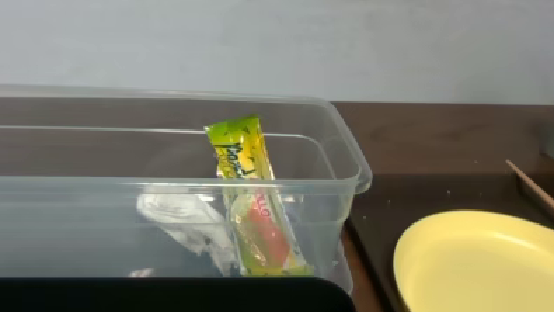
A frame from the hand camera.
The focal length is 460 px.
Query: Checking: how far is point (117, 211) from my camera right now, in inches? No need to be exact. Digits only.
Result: 10
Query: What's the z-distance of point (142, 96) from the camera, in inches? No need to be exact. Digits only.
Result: 14
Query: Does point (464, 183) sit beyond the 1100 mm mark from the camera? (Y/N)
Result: N.
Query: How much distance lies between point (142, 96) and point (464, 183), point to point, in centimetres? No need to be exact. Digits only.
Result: 33
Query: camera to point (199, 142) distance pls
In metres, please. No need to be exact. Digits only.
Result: 0.38
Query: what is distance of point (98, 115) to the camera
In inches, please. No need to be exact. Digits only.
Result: 14
